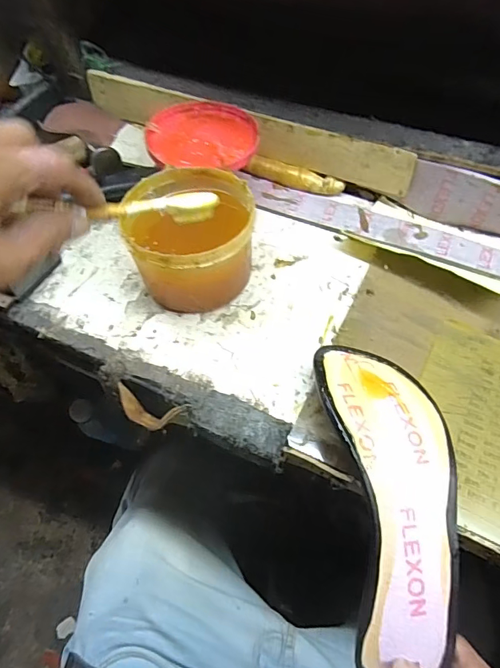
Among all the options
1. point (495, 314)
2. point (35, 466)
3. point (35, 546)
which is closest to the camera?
point (495, 314)

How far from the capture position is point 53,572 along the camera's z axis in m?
1.000

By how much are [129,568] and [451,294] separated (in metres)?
0.436

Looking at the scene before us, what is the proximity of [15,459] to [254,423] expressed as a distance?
1.010m

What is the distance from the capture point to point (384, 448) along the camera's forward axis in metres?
0.310

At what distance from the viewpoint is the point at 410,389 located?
355 millimetres

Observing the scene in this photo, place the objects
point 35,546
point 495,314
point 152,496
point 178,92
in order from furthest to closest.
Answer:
point 35,546 → point 152,496 → point 178,92 → point 495,314

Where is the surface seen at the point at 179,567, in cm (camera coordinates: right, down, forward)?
(-8.0, 26.4, 49.9)

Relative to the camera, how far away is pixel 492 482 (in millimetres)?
331

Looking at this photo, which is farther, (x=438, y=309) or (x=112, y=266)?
(x=112, y=266)

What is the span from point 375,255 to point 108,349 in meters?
0.281

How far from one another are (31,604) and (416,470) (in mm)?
1014

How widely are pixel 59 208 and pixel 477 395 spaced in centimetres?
34.8

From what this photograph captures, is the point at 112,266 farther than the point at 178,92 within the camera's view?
No

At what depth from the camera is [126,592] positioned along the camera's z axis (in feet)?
1.517

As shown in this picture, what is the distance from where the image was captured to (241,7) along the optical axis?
0.656m

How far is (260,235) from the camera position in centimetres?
48.8

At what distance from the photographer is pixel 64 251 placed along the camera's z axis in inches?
19.29

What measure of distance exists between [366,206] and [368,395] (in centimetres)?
25.8

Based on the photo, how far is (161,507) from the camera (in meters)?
0.568

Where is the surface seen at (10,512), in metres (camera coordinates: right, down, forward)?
(-0.588, 0.437, 1.080)

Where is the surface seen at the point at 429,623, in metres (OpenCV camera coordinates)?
(0.119, 0.192, 0.293)

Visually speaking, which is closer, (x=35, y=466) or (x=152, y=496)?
(x=152, y=496)
